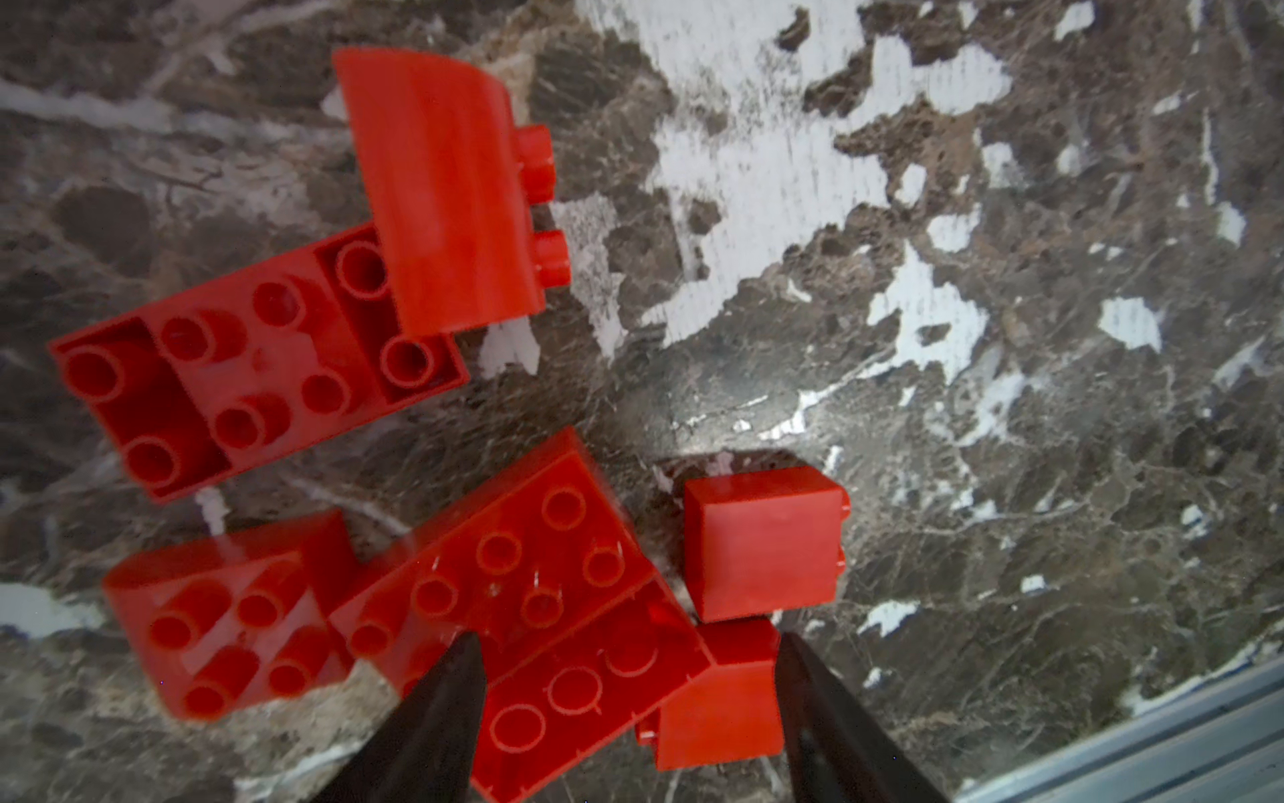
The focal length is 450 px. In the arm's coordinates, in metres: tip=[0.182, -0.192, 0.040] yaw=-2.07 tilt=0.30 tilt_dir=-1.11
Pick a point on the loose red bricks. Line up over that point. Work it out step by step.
Loose red bricks: at (500, 577)
Going straight down, the gripper lands at: (617, 608)
Gap right in the picture ~ -0.026 m
Gap up in the picture ~ 0.013 m
Picture right, in the arm's axes = (cos(yaw), sin(yaw)) = (cos(-2.07), sin(-2.07)) = (-0.479, -0.878)
Picture up, in the arm's axes = (-sin(yaw), cos(yaw)) = (0.878, -0.479)
Move = gap right * picture right + gap up * picture up = -0.026 * (-0.479, -0.878) + 0.013 * (0.878, -0.479) = (0.024, 0.017) m
Target = tip + move = (0.182, -0.192) + (0.024, 0.017) = (0.206, -0.175) m
Distance to move = sqrt(0.024**2 + 0.017**2) = 0.029 m
Lined up before moving (within 0.02 m)? 0.029 >= 0.02, so no
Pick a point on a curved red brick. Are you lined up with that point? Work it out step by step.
Curved red brick: at (439, 188)
Going straight down, the gripper lands at: (617, 608)
Gap right in the picture ~ -0.027 m
Gap up in the picture ~ 0.082 m
Picture right, in the arm's axes = (cos(yaw), sin(yaw)) = (cos(-2.07), sin(-2.07)) = (-0.479, -0.878)
Picture up, in the arm's axes = (-sin(yaw), cos(yaw)) = (0.878, -0.479)
Move = gap right * picture right + gap up * picture up = -0.027 * (-0.479, -0.878) + 0.082 * (0.878, -0.479) = (0.085, -0.016) m
Target = tip + move = (0.182, -0.192) + (0.085, -0.016) = (0.267, -0.208) m
Distance to move = sqrt(0.085**2 + (-0.016)**2) = 0.086 m
Lined up (within 0.02 m)? 0.086 >= 0.02, so no
